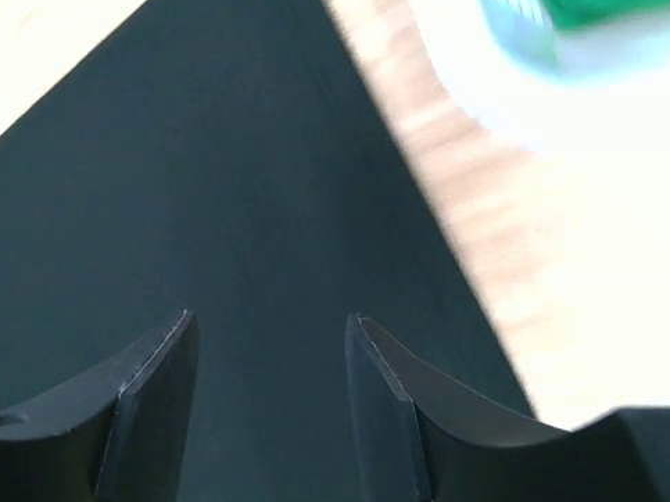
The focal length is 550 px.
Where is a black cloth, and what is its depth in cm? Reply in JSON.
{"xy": [212, 171], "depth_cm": 27.8}
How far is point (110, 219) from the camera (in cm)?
31.1
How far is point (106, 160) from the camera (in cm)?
30.7
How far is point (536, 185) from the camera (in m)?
0.216
